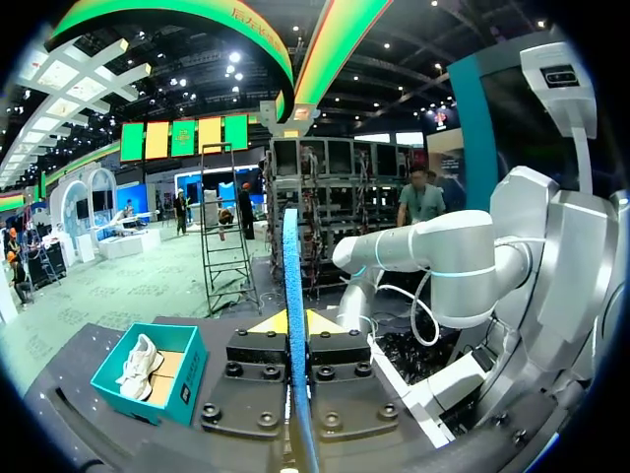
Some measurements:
Query: Camera distance of the point at (303, 188)? Use metres. Round it. Return JSON.
Result: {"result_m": 2.2}
Query: What is the depth value of the point at (291, 200)? Use metres. Round it. Return JSON.
Result: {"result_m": 2.3}
Query: how far away is the point at (474, 168) from the camera in this shot
Use metres. Round it. Return JSON.
Result: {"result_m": 1.7}
Query: Could you check if the point at (428, 85) is closer to the camera than 9.2 m? Return JSON.
Result: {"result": true}
Query: Taking depth into account, what's the distance between the point at (291, 200) and the point at (481, 195)? Use metres. Round it. Return JSON.
Result: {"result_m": 2.2}
